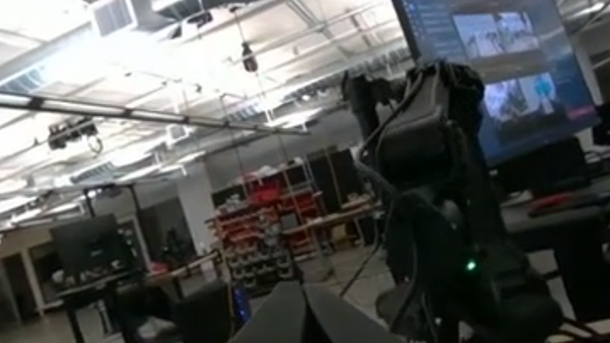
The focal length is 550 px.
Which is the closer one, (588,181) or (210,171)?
(588,181)

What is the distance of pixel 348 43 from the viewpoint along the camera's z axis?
17.657ft

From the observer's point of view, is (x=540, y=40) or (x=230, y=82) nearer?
(x=540, y=40)

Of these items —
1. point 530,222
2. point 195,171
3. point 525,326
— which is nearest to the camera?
point 525,326

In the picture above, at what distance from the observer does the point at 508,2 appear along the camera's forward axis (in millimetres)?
1265

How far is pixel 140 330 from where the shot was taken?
3.77 meters

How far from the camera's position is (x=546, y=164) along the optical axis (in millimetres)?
1275

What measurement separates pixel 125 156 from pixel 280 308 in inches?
207.58

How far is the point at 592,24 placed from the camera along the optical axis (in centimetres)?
496.9

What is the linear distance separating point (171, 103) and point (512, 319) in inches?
195.70

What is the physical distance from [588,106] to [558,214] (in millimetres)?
448

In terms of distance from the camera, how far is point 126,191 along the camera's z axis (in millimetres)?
5028

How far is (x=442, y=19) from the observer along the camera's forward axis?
1.07 metres

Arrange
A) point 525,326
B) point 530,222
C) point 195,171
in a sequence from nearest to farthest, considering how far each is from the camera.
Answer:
point 525,326 < point 530,222 < point 195,171

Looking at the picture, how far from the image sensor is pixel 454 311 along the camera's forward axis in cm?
50.0

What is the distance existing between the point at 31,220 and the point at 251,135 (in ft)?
7.30

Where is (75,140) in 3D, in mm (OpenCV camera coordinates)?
(-2142, -289, 4983)

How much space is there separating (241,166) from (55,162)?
173.6 centimetres

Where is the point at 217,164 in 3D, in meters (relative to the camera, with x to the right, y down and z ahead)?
(-0.836, -0.061, 5.156)

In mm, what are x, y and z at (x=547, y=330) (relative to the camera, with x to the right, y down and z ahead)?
(212, 140, 498)

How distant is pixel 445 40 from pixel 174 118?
4.25 m

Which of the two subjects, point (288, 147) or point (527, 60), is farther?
point (288, 147)

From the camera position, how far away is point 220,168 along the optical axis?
16.915 feet
